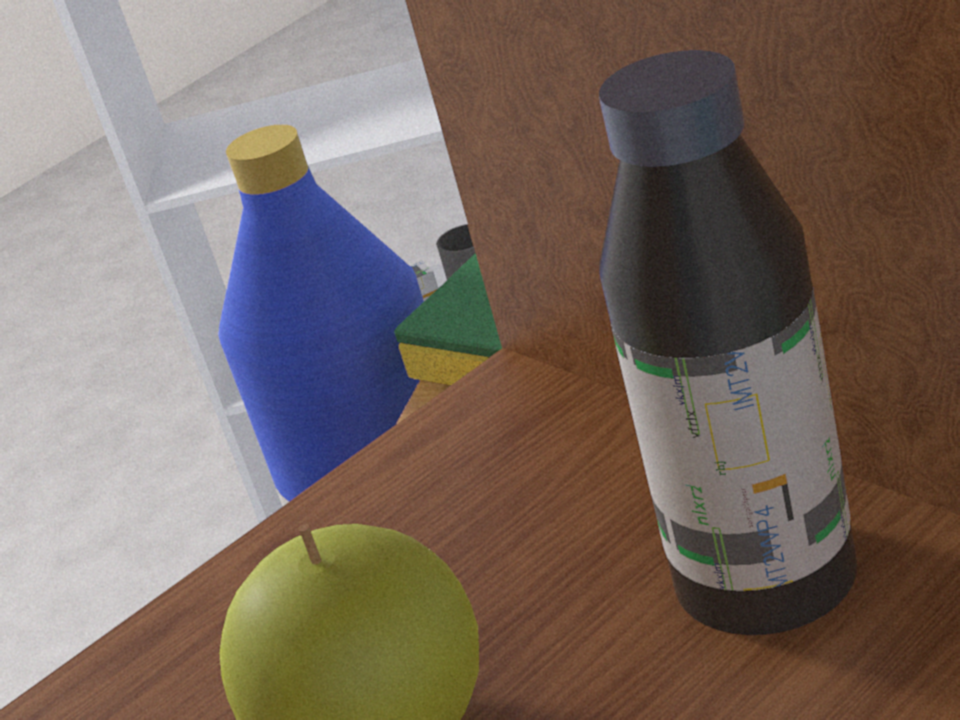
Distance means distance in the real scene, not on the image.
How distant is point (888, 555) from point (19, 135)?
3.48 meters

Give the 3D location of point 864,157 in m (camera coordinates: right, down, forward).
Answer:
(0.091, -0.048, 0.398)

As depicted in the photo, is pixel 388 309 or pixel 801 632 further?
pixel 388 309

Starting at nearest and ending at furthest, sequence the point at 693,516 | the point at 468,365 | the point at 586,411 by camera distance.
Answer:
the point at 693,516 < the point at 586,411 < the point at 468,365

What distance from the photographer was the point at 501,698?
42.5 centimetres

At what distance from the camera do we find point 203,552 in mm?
2383

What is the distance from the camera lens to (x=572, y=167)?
484mm

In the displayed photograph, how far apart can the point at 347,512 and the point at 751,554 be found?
0.478 feet

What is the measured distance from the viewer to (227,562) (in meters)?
0.50

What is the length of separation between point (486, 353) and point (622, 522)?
18.6 cm

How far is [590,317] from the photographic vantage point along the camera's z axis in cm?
51.8

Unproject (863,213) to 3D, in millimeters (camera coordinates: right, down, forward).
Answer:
(93, -35, 408)

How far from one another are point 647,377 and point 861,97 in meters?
0.08

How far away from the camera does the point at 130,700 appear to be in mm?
459

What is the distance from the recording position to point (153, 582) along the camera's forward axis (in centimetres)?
235.2

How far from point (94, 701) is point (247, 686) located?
0.09m

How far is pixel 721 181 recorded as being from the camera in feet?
1.20

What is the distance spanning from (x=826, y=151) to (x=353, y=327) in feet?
1.02

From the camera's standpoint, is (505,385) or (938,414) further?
(505,385)

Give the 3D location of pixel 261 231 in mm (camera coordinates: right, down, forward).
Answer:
(-88, -52, 683)

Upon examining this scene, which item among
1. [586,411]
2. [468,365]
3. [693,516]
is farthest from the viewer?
[468,365]

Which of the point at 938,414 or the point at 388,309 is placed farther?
the point at 388,309

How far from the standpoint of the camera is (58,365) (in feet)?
9.72
